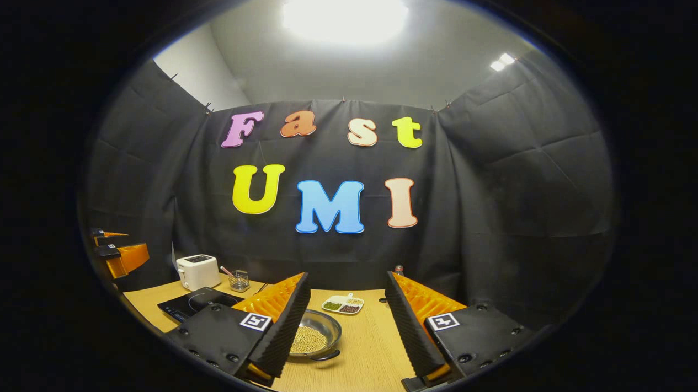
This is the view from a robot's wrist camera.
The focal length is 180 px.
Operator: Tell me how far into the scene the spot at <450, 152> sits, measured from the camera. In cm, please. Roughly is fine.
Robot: 102 centimetres
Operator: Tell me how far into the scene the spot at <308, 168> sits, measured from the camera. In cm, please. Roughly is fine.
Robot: 99 centimetres
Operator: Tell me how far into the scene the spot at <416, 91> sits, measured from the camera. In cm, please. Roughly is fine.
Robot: 202 centimetres
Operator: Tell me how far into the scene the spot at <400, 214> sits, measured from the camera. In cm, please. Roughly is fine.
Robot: 94 centimetres
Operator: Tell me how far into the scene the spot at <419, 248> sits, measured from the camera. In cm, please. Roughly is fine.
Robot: 91 centimetres
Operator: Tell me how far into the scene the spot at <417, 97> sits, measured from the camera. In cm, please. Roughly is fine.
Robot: 214 centimetres
